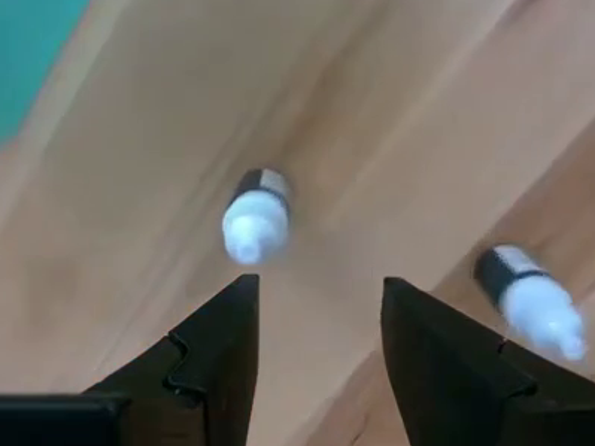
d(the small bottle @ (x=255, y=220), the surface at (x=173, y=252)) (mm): 57
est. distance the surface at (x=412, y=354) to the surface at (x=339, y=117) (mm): 90
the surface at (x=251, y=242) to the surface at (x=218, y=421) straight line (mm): 62
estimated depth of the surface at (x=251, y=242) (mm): 123
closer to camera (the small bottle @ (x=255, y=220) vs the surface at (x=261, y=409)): small bottle @ (x=255, y=220)
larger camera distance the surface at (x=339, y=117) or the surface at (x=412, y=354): surface at (x=339, y=117)
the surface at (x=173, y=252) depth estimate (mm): 171
